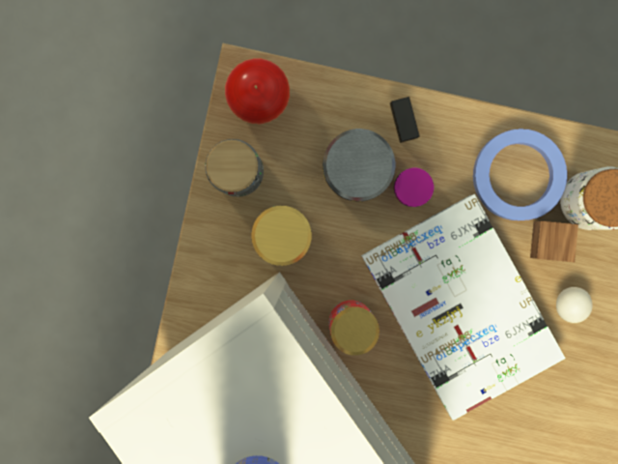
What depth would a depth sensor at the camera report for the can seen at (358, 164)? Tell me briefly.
Its depth is about 1.38 m.
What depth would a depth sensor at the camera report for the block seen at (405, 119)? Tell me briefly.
Its depth is about 1.38 m.
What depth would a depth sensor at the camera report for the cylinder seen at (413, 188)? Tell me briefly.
Its depth is about 1.39 m.
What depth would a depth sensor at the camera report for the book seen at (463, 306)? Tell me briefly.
Its depth is about 1.38 m.
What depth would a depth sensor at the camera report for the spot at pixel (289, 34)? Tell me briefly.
Its depth is about 2.36 m.
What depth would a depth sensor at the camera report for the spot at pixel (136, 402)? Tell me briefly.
Its depth is about 0.91 m.
